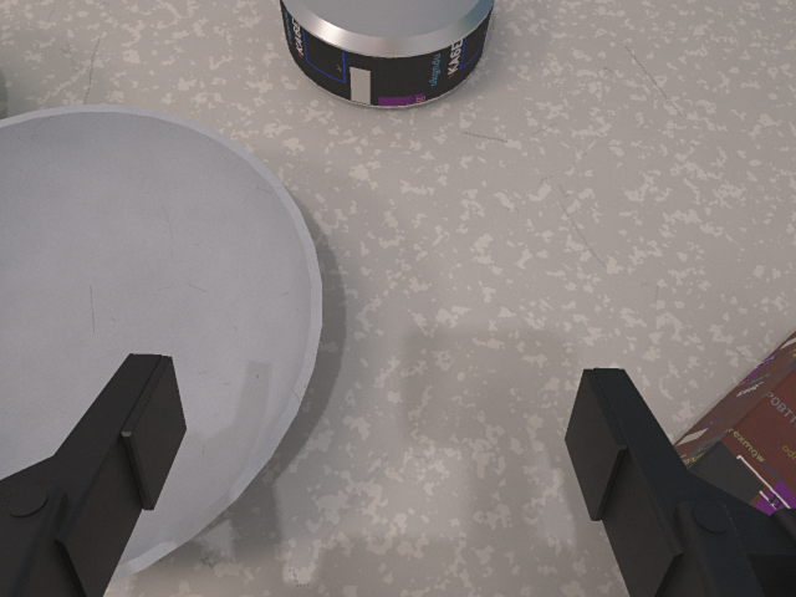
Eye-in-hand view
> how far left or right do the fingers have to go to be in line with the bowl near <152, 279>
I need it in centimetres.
8.0 to the left
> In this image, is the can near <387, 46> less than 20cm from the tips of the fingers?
yep
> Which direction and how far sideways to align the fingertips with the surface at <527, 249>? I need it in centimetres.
5.2 to the right
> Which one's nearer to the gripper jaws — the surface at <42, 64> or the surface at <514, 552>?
surface at <514, 552>
